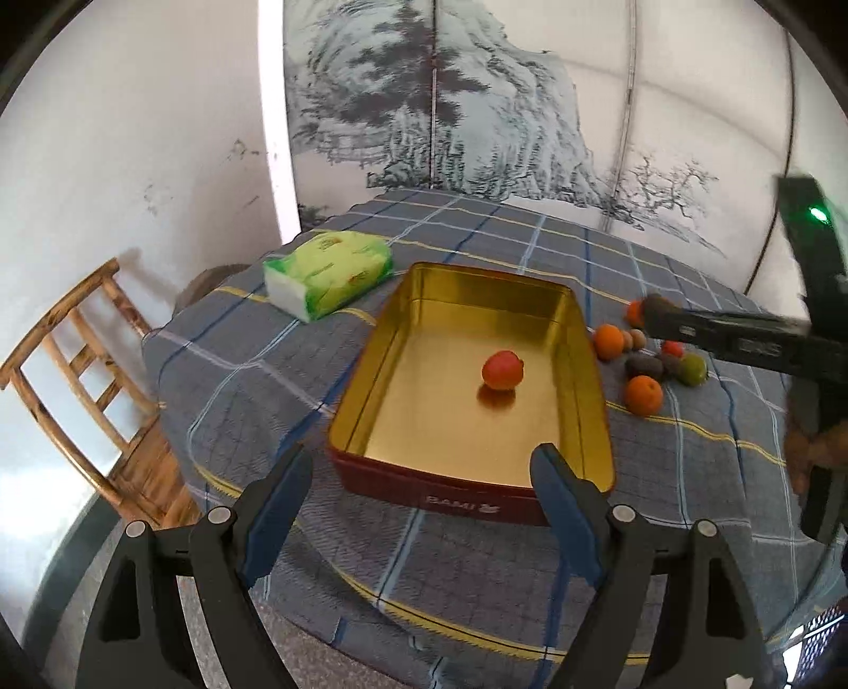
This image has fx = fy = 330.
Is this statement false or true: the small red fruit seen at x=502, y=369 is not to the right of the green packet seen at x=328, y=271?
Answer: false
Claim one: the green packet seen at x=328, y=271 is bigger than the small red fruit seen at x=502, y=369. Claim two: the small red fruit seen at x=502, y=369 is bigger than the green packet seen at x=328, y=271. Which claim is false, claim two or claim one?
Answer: claim two
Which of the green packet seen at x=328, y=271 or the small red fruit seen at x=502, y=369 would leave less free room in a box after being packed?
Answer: the green packet
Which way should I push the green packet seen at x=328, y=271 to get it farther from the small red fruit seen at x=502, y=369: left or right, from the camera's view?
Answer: left
